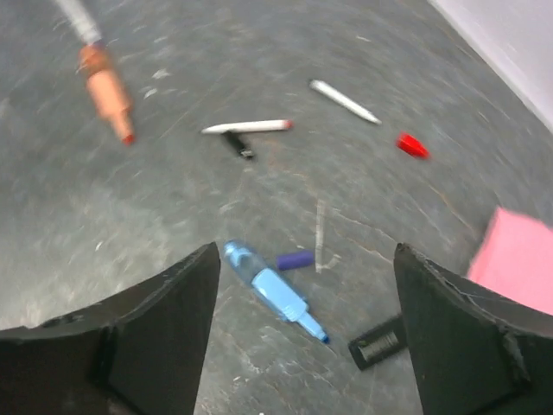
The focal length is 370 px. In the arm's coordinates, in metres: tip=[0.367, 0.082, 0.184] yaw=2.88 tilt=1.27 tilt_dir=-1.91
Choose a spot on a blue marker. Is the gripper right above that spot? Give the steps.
Blue marker: pixel (283, 300)
Spot straight below the gripper: (259, 305)
Gap right in the picture ≈ 0.019 m
Gap up in the picture ≈ 0.003 m
Picture right, in the arm's axes = (cos(yaw), sin(yaw)) = (cos(2.88), sin(2.88)) = (-0.966, 0.259)
Picture up, in the arm's axes = (-sin(yaw), cos(yaw)) = (-0.259, -0.966)
Move = gap right × picture right + gap up × picture up = 0.019 × (-0.966, 0.259) + 0.003 × (-0.259, -0.966) = (-0.019, 0.002) m
New position = tip + move = (0.367, 0.082) + (-0.019, 0.002) = (0.348, 0.084) m
Distance to move = √((-0.019)² + 0.002²) = 0.019 m
Lined up (within 0.02 m)? 0.019 < 0.02, so yes
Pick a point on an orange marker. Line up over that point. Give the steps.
Orange marker: pixel (112, 103)
Spot straight below the gripper: (259, 305)
Gap right in the picture ≈ -0.144 m
Gap up in the picture ≈ 0.178 m
Picture right, in the arm's axes = (cos(yaw), sin(yaw)) = (cos(2.88), sin(2.88)) = (-0.966, 0.259)
Picture up, in the arm's axes = (-sin(yaw), cos(yaw)) = (-0.259, -0.966)
Move = gap right × picture right + gap up × picture up = -0.144 × (-0.966, 0.259) + 0.178 × (-0.259, -0.966) = (0.093, -0.209) m
New position = tip + move = (0.367, 0.082) + (0.093, -0.209) = (0.460, -0.127) m
Distance to move = √(0.093² + (-0.209)²) = 0.229 m
Lined up to begin with (within 0.02 m)? 0.229 ≥ 0.02, so no
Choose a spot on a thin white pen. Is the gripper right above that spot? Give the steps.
Thin white pen: pixel (85, 23)
Spot straight below the gripper: (259, 305)
Gap right in the picture ≈ -0.190 m
Gap up in the picture ≈ 0.275 m
Picture right, in the arm's axes = (cos(yaw), sin(yaw)) = (cos(2.88), sin(2.88)) = (-0.966, 0.259)
Picture up, in the arm's axes = (-sin(yaw), cos(yaw)) = (-0.259, -0.966)
Move = gap right × picture right + gap up × picture up = -0.190 × (-0.966, 0.259) + 0.275 × (-0.259, -0.966) = (0.112, -0.315) m
New position = tip + move = (0.367, 0.082) + (0.112, -0.315) = (0.479, -0.233) m
Distance to move = √(0.112² + (-0.315)²) = 0.334 m
Lined up (within 0.02 m)? 0.334 ≥ 0.02, so no
